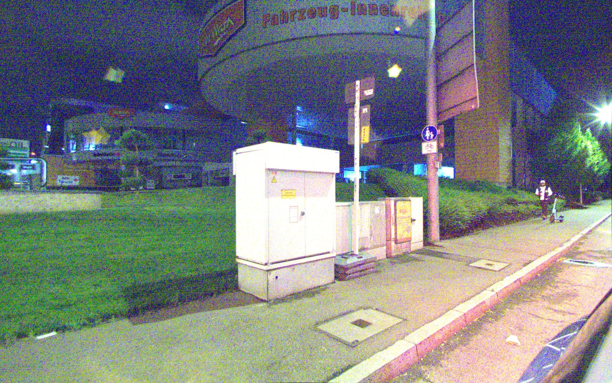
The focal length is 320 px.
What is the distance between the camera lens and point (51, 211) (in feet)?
21.0

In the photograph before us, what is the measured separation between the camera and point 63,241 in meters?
4.98

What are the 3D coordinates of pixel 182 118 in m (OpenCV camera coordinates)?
(-18.52, -10.30, 49.16)

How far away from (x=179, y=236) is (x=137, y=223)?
102 centimetres

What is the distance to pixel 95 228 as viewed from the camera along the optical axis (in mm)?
5609

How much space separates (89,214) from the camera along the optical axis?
6217mm

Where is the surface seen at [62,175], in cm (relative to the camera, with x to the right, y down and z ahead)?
(-4031, -204, 5324)

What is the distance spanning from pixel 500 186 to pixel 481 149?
14.7 feet

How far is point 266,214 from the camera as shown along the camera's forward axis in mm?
3859

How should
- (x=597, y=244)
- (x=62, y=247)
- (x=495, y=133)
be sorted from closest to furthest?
(x=62, y=247) → (x=597, y=244) → (x=495, y=133)

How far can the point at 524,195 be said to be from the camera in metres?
19.5

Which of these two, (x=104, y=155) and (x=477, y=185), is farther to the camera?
(x=104, y=155)

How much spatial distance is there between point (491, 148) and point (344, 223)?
2357cm

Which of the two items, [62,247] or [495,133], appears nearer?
[62,247]

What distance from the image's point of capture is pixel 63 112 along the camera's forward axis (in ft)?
176

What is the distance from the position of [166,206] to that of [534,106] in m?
44.2

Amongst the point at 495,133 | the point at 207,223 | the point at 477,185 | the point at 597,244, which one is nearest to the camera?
the point at 207,223

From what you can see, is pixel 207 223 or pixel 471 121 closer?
pixel 207 223

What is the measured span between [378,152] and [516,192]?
28.1 m

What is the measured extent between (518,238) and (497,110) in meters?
18.9

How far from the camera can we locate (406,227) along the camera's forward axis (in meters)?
6.82

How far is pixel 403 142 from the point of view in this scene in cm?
4526

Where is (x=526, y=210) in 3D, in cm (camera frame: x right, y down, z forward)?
(1208, 117, 1705)
